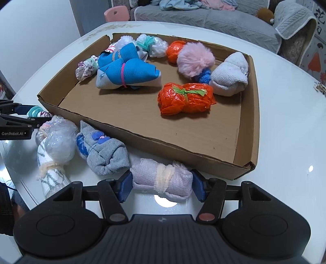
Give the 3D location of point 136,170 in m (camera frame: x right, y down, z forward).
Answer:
(-0.023, 0.024, 0.123)

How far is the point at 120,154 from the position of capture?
0.13m

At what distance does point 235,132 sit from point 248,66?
0.11 m

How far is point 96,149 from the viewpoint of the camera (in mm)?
132

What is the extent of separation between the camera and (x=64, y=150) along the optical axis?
129 millimetres

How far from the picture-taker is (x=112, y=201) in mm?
69

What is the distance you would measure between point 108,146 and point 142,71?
11.0 cm

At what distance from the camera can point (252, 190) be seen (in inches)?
3.05

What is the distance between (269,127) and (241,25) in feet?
2.90

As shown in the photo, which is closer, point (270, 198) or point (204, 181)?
point (270, 198)

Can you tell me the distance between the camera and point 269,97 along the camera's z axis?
199 millimetres

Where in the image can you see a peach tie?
(163, 178)

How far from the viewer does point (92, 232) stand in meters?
0.04

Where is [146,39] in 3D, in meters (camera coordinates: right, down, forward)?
(-0.033, -0.183, 0.225)

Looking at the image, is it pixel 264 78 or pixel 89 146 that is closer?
pixel 89 146

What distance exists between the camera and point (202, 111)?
0.588 ft

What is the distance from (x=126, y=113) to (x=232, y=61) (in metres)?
0.16

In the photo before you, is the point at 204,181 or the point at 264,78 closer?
the point at 204,181
